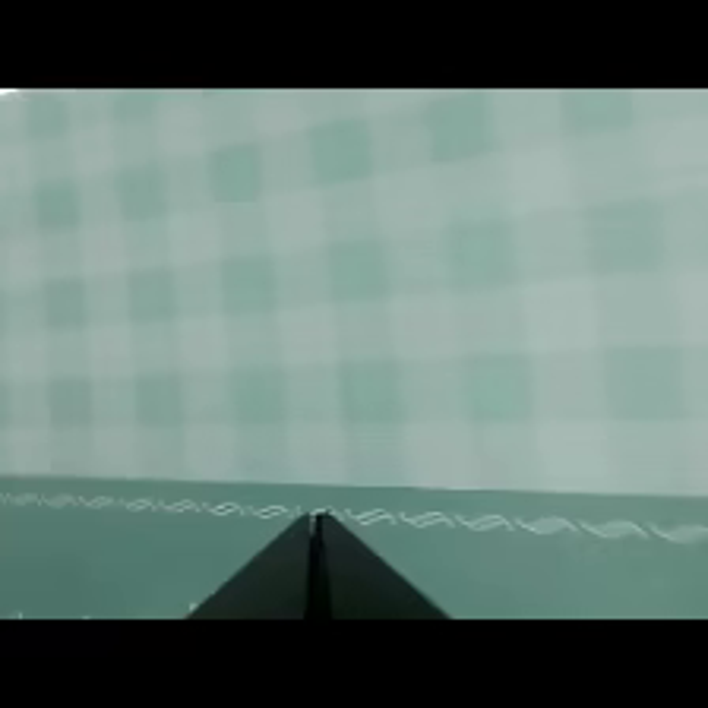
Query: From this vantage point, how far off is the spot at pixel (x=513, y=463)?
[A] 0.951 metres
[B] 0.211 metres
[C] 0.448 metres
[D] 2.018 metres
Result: C
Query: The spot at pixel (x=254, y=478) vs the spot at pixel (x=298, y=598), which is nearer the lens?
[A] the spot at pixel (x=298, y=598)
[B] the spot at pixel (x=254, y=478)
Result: A
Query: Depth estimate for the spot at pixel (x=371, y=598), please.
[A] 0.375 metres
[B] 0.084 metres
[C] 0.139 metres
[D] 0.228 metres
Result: C
